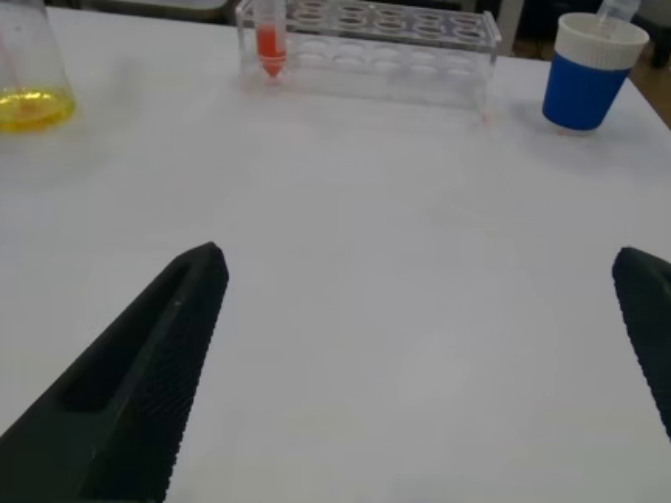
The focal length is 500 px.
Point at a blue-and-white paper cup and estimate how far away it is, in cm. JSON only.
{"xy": [594, 61], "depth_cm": 43.1}
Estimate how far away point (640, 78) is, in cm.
260.9
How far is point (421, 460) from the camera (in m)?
0.234
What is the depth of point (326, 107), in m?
0.481
